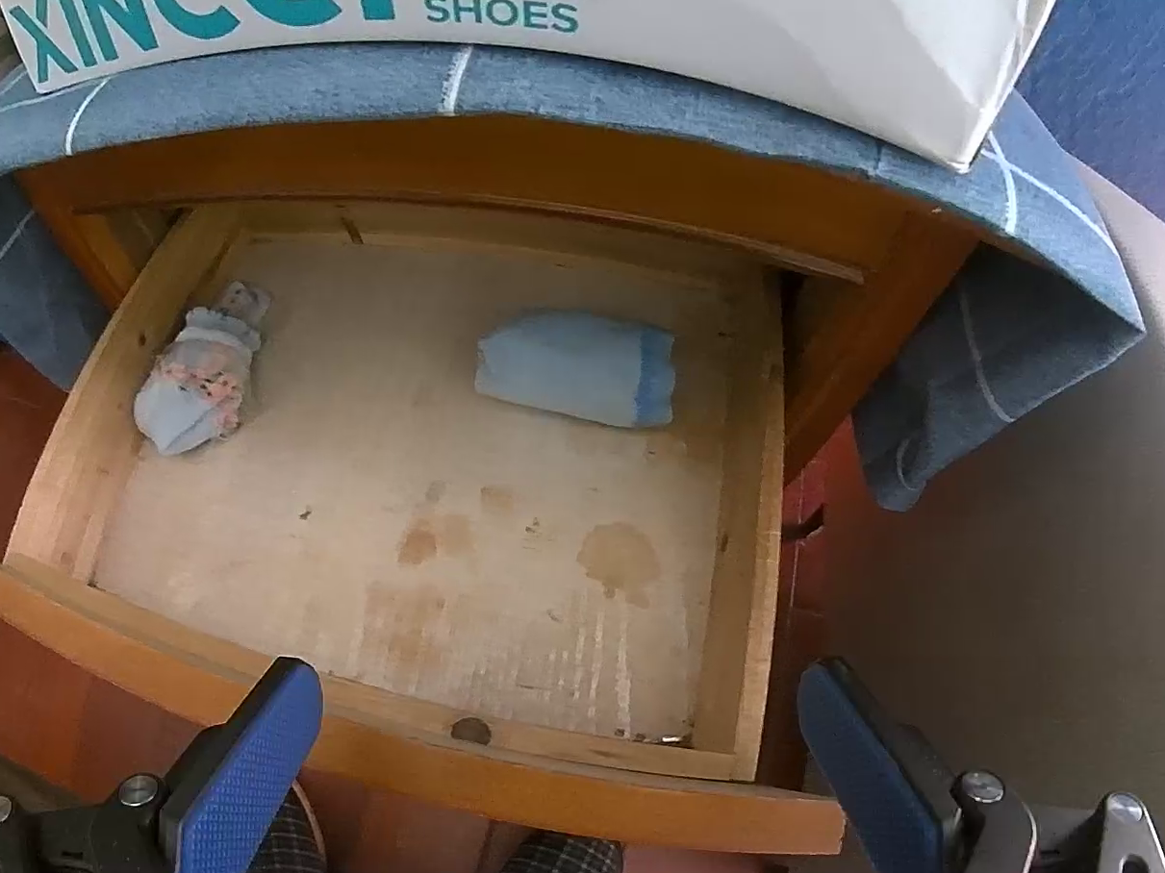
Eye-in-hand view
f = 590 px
Q1. which direction in depth does the open wooden drawer at (392, 763) travel to get to the smaller patterned blue roll at (204, 384): farther from the camera or closer to it?
A1. farther

Q2. In the robot's view, is the light blue roll at (579, 379) narrower than 2 cm?
A2. no

Q3. which direction does the light blue roll at (579, 379) need to be dragged to reach the smaller patterned blue roll at (204, 384), right or left?
A3. left

Q4. In the image, to move the light blue roll at (579, 379) to the open wooden drawer at (392, 763), is the direction down or up?
A4. down

